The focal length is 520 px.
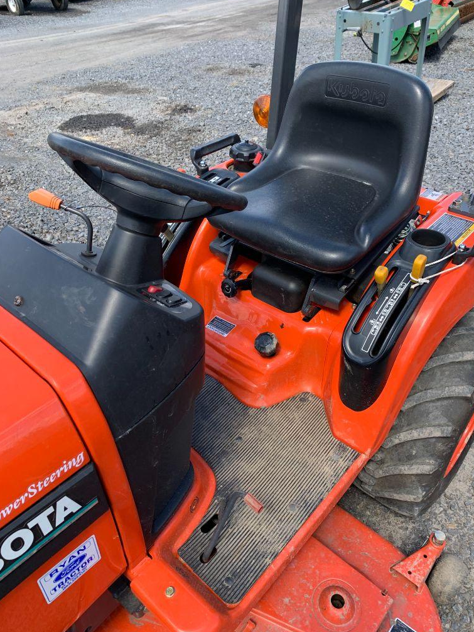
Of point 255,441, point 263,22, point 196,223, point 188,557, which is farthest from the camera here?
point 263,22

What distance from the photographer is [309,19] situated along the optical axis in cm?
1011

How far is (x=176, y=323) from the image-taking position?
1.12 meters

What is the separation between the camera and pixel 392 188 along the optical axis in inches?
71.6

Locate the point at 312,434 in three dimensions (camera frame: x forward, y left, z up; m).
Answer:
(1.73, -0.26, -0.40)

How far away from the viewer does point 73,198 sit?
392 centimetres

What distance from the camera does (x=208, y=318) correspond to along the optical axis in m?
2.06

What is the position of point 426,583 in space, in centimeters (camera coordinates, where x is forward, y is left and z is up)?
(165, -61, -85)

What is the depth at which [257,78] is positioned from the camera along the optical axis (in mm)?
6645

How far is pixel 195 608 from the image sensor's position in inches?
48.2

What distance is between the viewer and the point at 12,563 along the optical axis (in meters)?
0.92

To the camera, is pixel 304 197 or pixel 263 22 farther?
pixel 263 22

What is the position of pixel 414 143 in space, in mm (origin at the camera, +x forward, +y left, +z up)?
(1746, -600, 584)

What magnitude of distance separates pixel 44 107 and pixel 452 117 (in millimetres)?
4349

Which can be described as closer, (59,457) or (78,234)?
(59,457)

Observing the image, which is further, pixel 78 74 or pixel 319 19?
pixel 319 19

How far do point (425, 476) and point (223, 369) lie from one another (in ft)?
2.51

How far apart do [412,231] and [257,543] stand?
3.60 ft

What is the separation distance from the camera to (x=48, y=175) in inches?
169

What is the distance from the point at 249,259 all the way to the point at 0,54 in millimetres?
7872

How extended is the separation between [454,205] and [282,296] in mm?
769

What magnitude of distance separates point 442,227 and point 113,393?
1362 mm

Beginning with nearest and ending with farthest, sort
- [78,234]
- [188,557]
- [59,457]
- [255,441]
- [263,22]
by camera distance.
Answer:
[59,457]
[188,557]
[255,441]
[78,234]
[263,22]
